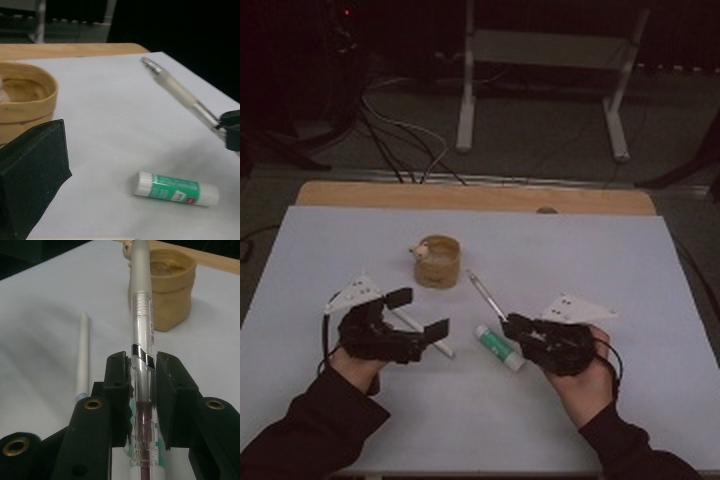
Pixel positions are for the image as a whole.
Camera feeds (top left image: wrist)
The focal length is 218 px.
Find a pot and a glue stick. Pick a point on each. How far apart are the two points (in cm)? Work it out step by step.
Pot: at (5, 114), depth: about 16.9 cm
Glue stick: at (176, 189), depth: about 23.2 cm
Offset across the image: about 16.1 cm
Depth offset = 23.2 - 16.9 = 6.3 cm
Total distance = sqrt(offset across the image^2 + depth offset^2) = sqrt(16.1^2 + 6.3^2) = 17.3 cm
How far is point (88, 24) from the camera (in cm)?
239.9
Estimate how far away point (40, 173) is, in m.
0.070
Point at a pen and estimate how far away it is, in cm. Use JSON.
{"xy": [181, 95], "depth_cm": 16.6}
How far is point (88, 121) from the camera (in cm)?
30.0
